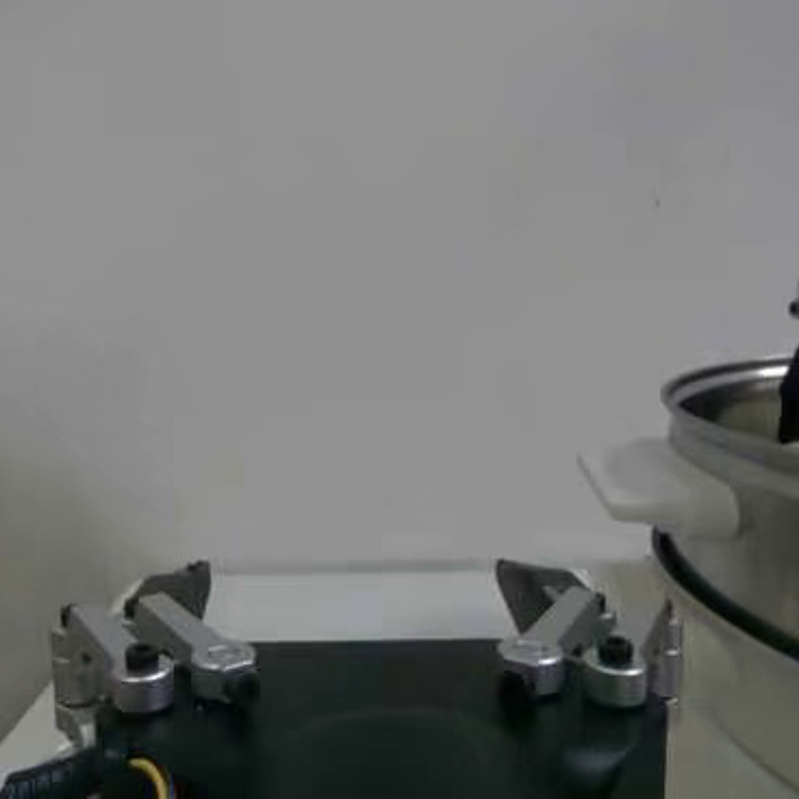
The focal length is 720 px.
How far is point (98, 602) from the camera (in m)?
0.728
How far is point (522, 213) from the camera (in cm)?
60.9
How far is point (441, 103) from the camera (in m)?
0.598
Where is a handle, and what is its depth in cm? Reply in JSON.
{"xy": [652, 489], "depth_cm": 27.8}
